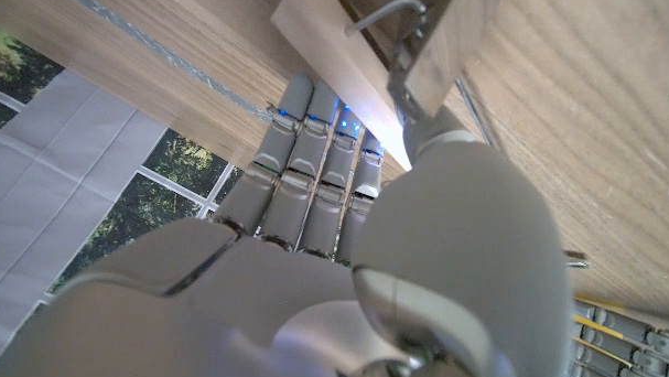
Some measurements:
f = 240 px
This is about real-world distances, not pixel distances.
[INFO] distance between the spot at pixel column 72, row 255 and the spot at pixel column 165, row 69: 367 millimetres
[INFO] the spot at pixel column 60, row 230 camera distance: 378 millimetres
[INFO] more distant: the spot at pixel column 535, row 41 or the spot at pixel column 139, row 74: the spot at pixel column 139, row 74
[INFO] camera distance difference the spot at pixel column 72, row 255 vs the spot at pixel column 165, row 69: 190 millimetres
